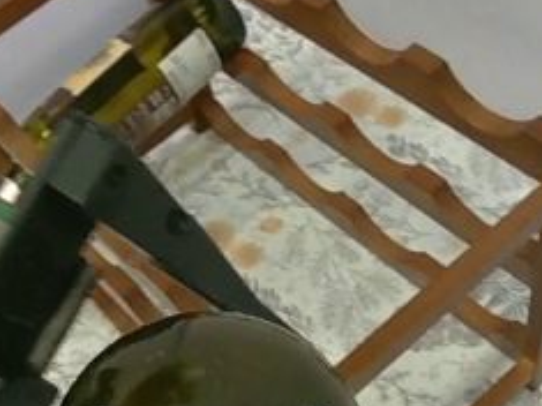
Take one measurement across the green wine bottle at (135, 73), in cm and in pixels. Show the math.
Real size: about 7.1 cm
Edges: (109, 45), (171, 113)
Apparent size = sqrt((171 - 109)^2 + (113 - 45)^2) = 92 px
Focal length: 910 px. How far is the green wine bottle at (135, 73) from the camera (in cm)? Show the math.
Distance = focal length * real size / apparent size = 910 * 7.1 / 92 = 70.2 cm
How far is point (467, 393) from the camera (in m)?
0.71
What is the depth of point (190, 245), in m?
0.28
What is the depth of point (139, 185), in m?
0.26
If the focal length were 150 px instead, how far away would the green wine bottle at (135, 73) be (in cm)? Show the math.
Distance = focal length * real size / apparent size = 150 * 7.1 / 92 = 11.6 cm
